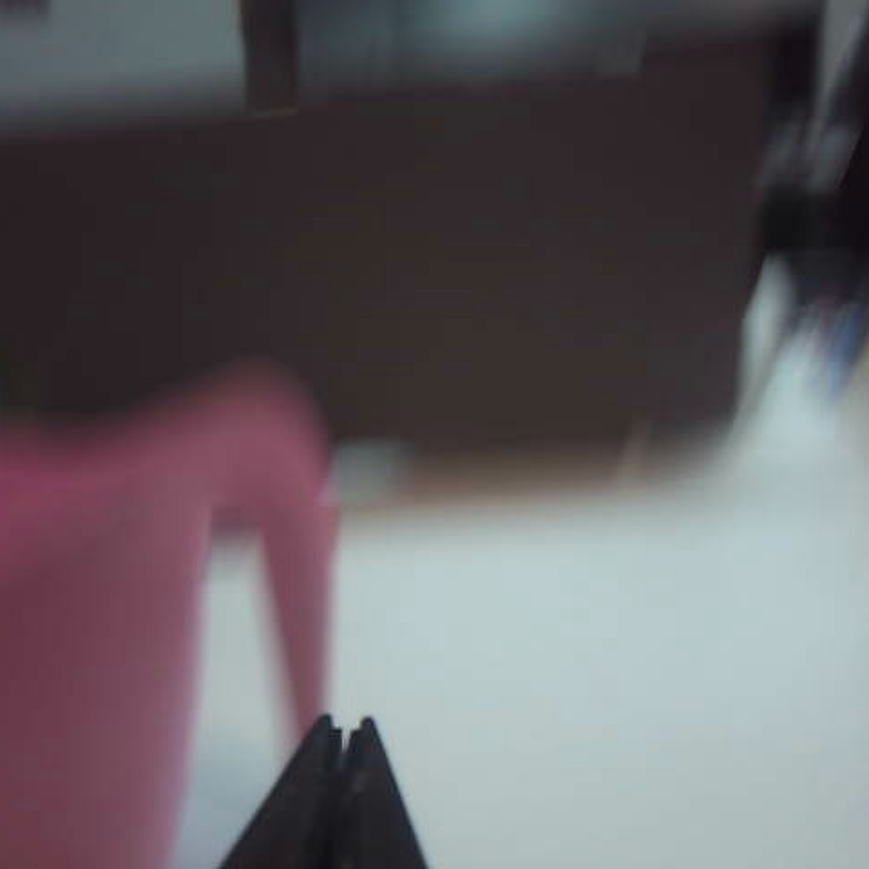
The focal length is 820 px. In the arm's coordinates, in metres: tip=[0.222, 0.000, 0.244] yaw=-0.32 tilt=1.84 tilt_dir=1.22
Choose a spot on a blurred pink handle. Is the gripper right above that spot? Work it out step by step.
Blurred pink handle: pixel (290, 545)
Spot straight below the gripper: below the picture
Error right in the picture ≈ -0.053 m
Error up in the picture ≈ 0.225 m
Picture right, in the arm's axes = (cos(yaw), sin(yaw)) = (cos(-0.32), sin(-0.32)) = (0.949, -0.315)
Picture up, in the arm's axes = (-sin(yaw), cos(yaw)) = (0.315, 0.949)
Move = error right × picture right + error up × picture up = -0.053 × (0.949, -0.315) + 0.225 × (0.315, 0.949) = (0.021, 0.230) m
New position = tip + move = (0.222, 0.000) + (0.021, 0.230) = (0.243, 0.230) m
Length of the move = √(0.021² + 0.230²) = 0.231 m
Lined up (within 0.02 m)? 0.231 ≥ 0.02, so no
